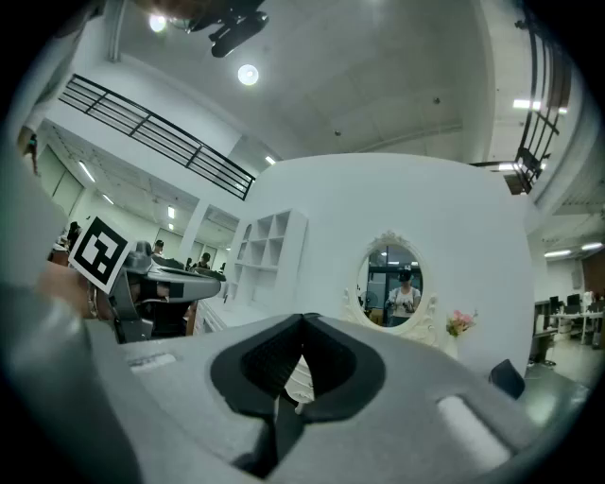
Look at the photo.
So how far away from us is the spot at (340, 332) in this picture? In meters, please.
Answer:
0.08m
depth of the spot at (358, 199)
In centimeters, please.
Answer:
126cm
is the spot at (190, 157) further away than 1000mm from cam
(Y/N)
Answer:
Y
